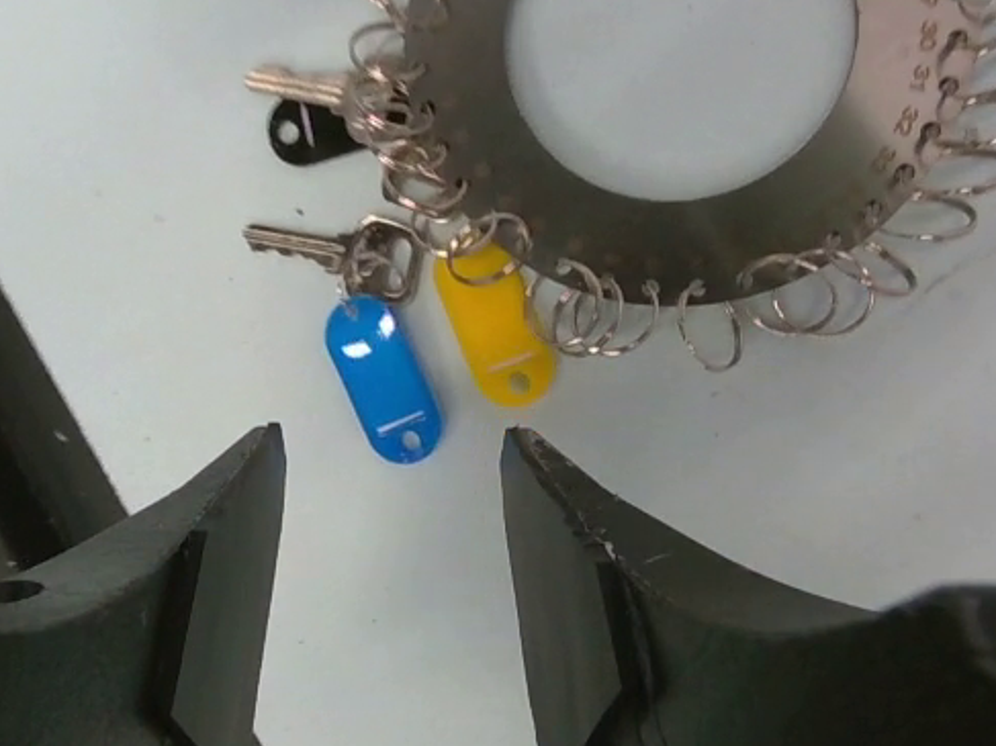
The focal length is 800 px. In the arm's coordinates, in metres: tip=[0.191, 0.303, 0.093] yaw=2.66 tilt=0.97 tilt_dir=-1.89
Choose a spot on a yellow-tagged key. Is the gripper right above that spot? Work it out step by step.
Yellow-tagged key: at (514, 364)
Spot straight below the gripper: (458, 430)
Gap right in the image ≈ 0.016 m
Gap up in the image ≈ 0.017 m
Image right, in the arm's axes = (cos(yaw), sin(yaw)) = (cos(2.66), sin(2.66)) = (-0.886, 0.463)
Image up, in the arm's axes = (-sin(yaw), cos(yaw)) = (-0.463, -0.886)
Move = gap right × image right + gap up × image up = 0.016 × (-0.886, 0.463) + 0.017 × (-0.463, -0.886) = (-0.022, -0.008) m
New position = tip + move = (0.191, 0.303) + (-0.022, -0.008) = (0.169, 0.295) m
Distance to move = √((-0.022)² + (-0.008)²) = 0.023 m
Lined up (within 0.02 m)? 0.023 ≥ 0.02, so no
